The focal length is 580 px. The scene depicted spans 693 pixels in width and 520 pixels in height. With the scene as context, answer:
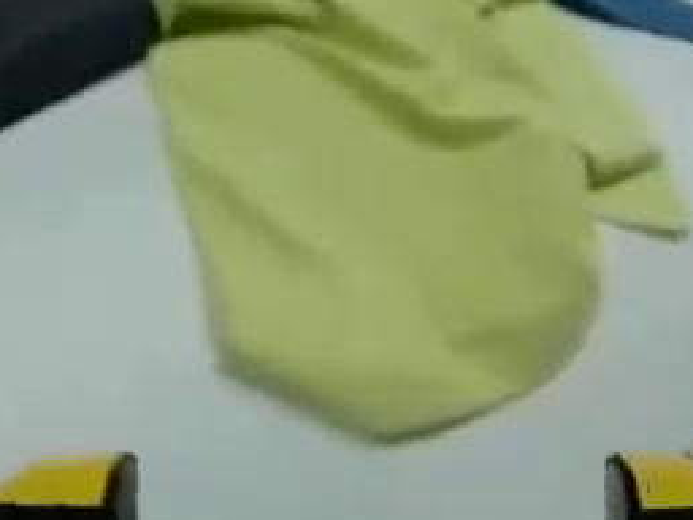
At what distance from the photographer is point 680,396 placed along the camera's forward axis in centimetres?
25.0

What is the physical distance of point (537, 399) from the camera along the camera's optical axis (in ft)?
0.74

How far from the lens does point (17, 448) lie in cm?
15.7

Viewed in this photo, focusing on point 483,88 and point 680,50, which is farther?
point 680,50

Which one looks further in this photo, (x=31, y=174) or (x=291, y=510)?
(x=31, y=174)

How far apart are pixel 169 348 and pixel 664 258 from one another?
26.6 centimetres

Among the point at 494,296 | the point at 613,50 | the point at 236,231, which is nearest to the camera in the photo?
the point at 236,231

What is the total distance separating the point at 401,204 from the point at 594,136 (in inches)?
5.72

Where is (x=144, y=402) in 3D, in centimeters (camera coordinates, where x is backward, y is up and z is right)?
(-17.9, -4.8, -6.7)

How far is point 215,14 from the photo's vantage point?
265 millimetres

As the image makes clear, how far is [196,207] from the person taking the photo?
0.22 meters

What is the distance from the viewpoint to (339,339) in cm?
20.9

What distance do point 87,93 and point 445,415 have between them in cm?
20.2

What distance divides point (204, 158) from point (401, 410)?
0.13 m

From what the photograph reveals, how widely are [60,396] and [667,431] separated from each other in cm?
25.9

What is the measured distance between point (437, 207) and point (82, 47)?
0.18 metres

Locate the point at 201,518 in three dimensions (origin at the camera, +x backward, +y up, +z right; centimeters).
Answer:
(-16.7, -8.3, -4.6)

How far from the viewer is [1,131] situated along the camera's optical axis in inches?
8.19

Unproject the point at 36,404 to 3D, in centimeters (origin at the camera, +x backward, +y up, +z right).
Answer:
(-16.6, -4.9, -10.2)

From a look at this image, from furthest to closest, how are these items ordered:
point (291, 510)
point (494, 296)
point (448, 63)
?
point (448, 63) → point (494, 296) → point (291, 510)

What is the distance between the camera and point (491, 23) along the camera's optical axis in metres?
0.32

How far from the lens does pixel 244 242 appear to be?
21.8 cm

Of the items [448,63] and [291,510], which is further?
[448,63]
